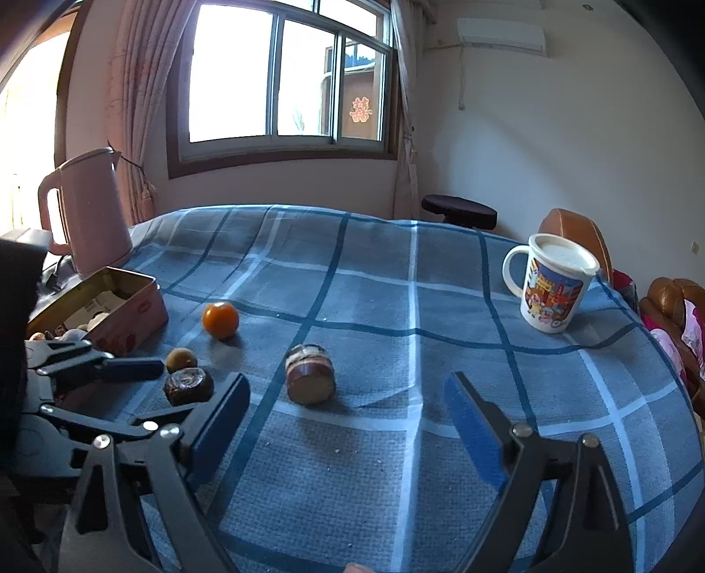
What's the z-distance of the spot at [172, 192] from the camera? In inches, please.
It's about 38.0 inches away.
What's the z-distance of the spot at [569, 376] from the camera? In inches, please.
It's about 7.5 inches away.
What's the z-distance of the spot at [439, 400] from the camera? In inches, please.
It's about 7.2 inches away.
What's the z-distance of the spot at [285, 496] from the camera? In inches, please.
It's about 4.8 inches away.
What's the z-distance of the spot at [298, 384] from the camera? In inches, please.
It's about 6.7 inches away.
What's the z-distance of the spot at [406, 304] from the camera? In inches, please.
It's about 11.6 inches away.
